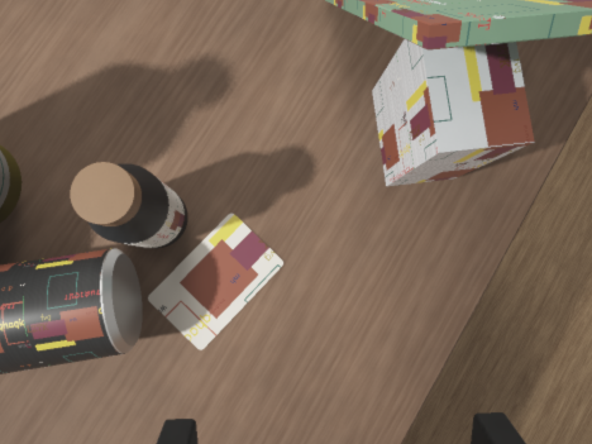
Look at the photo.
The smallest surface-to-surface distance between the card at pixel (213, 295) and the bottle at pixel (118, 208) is 0.5 inches.
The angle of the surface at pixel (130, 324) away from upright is 0°.
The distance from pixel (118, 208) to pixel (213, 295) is 4.8 inches.
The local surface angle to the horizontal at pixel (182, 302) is 0°.
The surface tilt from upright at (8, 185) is 1°.
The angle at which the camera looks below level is 83°.
